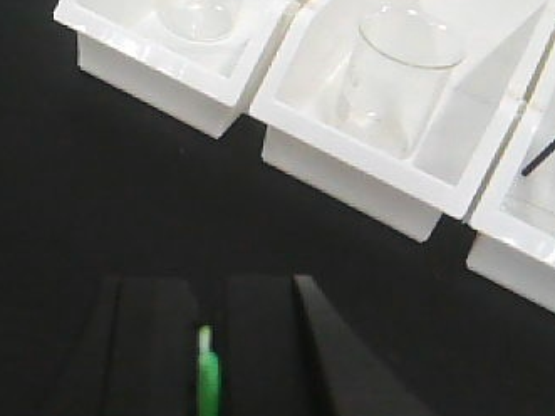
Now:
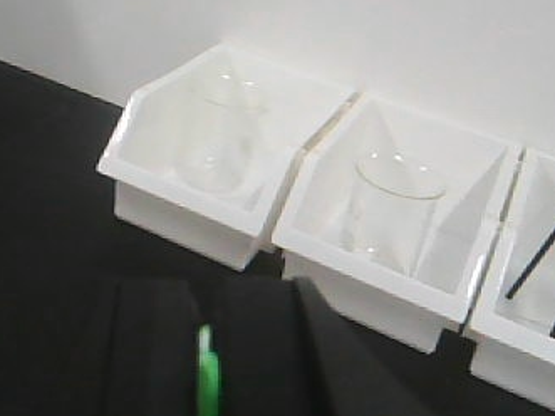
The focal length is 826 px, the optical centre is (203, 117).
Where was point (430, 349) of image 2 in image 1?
[422, 237]
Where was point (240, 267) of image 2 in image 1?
[217, 134]
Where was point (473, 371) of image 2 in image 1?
[469, 264]
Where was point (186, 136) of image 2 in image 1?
out of view
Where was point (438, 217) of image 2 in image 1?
[455, 77]
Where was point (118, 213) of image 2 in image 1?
[81, 65]
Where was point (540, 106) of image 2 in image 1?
out of view
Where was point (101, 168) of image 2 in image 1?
[58, 16]
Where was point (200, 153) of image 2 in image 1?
out of view
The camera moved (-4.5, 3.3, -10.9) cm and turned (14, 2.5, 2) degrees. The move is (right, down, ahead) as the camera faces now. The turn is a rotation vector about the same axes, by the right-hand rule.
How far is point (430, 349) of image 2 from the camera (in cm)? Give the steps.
In image 1: (422, 237)
Lens distortion: small
Corrected for the turn = (422, 237) rotated by (-14, -2.5, -2) degrees = (405, 445)
Disparity in y = 445 - 349 = 96 px
Pixels from centre = 445 - 117 = 328 px
Depth = (focal length × move down - pixels from centre × move ahead) / disparity = (826 × 3.3 - 328 × (-10.9)) / 96 = (2725.8 - (-3575.2)) / 96 = 6301 / 96 = 65.6 cm
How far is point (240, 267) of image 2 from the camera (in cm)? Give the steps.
In image 1: (217, 134)
Lens distortion: small
Corrected for the turn = (217, 134) rotated by (-14, -2.5, -2) degrees = (185, 341)
Disparity in y = 341 - 267 = 74 px
Pixels from centre = 341 - 117 = 224 px
Depth = (focal length × move down - pixels from centre × move ahead) / disparity = (826 × 3.3 - 224 × (-10.9)) / 74 = (2725.8 - (-2441.6)) / 74 = 5167.4 / 74 = 69.8 cm
